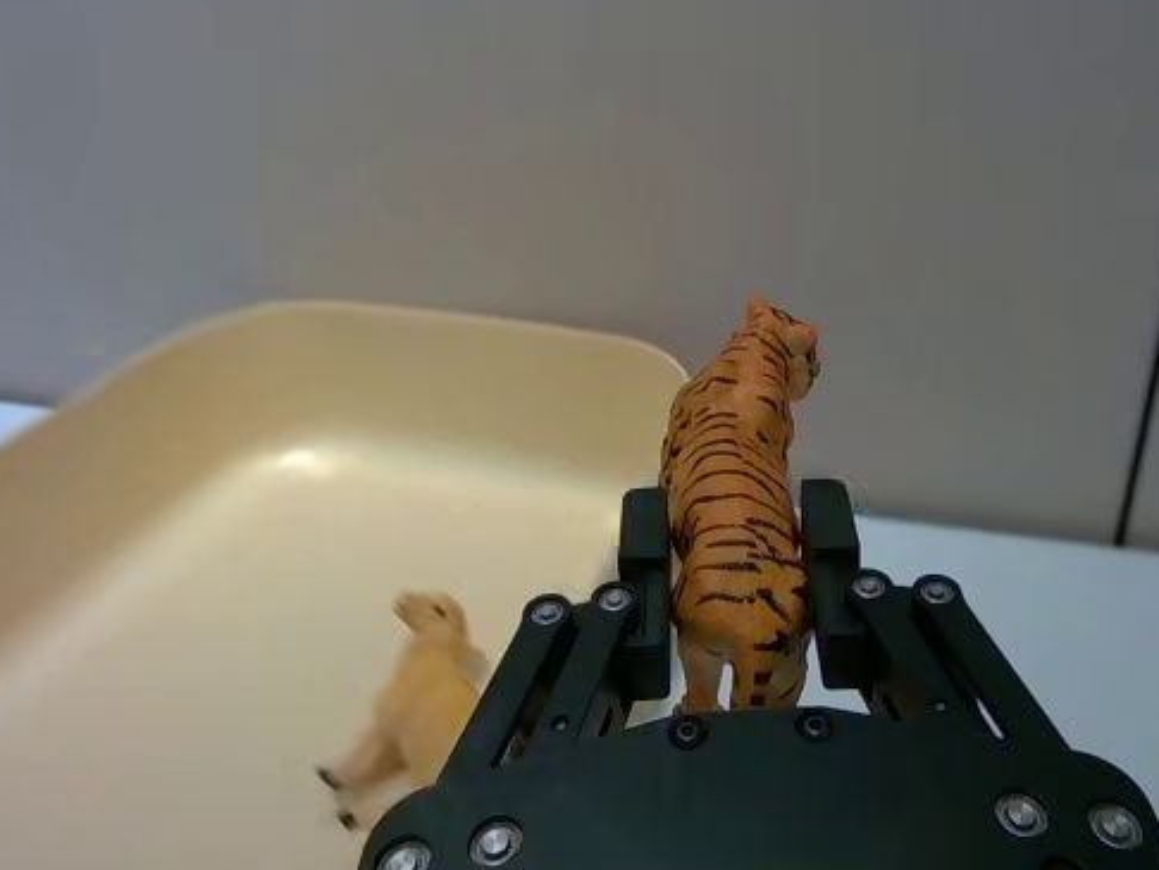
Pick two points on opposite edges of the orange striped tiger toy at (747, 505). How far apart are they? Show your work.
Actual size: about 2.3 cm
Edge pixels: (665, 503), (794, 507)
Apparent size = sqrt((794 - 665)^2 + (507 - 503)^2) = 129 px
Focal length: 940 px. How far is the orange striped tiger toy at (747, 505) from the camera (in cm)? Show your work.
Distance from the camera = focal length * actual size / apparent size = 940 * 2.3 / 129 = 16.8 cm
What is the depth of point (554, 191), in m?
0.372
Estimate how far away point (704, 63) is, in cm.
32.7
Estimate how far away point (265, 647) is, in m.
0.360
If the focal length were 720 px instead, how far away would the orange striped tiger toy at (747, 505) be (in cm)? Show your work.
Distance from the camera = focal length * actual size / apparent size = 720 * 2.3 / 129 = 12.8 cm
